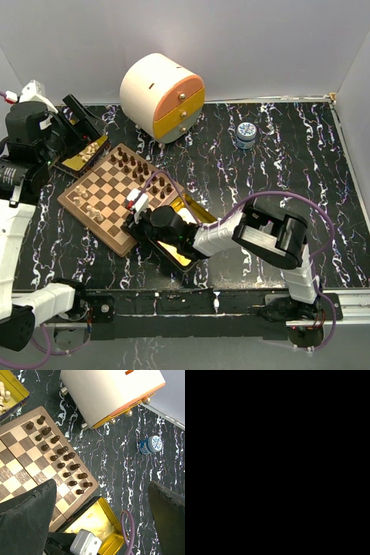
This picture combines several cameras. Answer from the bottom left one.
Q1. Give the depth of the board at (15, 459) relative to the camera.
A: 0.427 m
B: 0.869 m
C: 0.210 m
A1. A

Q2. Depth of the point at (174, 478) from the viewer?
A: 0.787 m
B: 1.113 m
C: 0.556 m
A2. A

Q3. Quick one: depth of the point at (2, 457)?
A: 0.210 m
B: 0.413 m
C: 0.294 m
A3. B

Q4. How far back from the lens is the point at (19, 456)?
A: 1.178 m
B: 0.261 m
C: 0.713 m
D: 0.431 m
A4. D

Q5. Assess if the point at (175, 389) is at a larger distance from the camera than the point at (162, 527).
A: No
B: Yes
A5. B

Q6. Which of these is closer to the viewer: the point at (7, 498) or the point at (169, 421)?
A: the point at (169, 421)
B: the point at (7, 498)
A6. B

